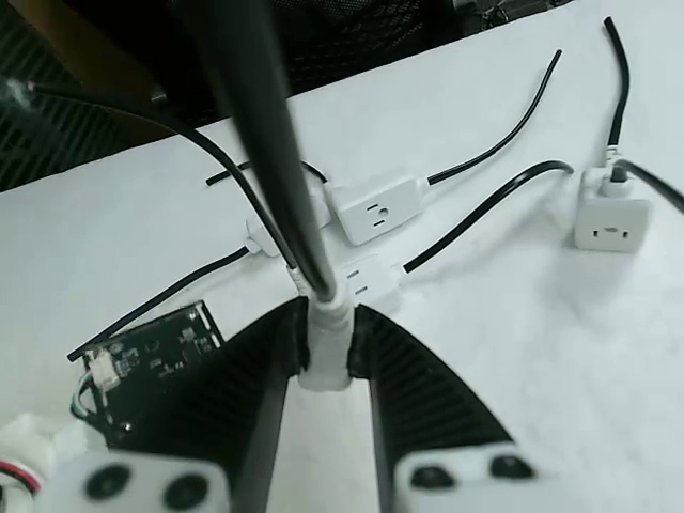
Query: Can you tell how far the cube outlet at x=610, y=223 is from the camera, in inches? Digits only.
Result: 8.4
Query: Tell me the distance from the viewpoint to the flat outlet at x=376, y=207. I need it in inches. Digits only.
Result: 10.9
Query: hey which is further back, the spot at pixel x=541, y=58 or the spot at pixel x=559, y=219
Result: spot at pixel x=541, y=58
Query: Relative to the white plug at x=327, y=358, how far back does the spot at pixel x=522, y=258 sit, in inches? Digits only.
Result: 4.9
